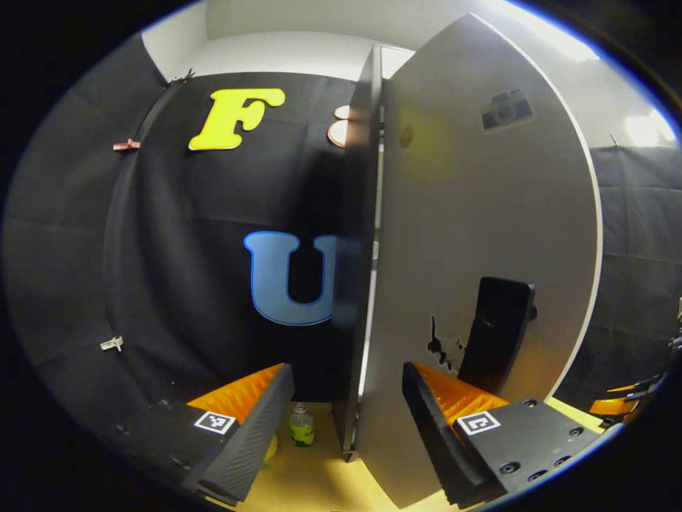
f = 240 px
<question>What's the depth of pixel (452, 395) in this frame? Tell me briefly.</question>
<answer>Looks like 9.0 centimetres.</answer>
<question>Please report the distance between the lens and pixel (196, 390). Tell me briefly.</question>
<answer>I'd estimate 56.1 centimetres.</answer>
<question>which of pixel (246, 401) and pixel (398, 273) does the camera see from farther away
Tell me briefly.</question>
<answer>That would be pixel (398, 273).</answer>
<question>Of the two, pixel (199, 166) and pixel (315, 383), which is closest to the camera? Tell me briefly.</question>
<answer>Pixel (199, 166) sits closer.</answer>
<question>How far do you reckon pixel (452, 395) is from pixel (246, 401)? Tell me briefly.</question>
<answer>Around 10.5 centimetres, point to point.</answer>
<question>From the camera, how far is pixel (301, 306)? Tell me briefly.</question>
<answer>It's about 63.4 centimetres away.</answer>
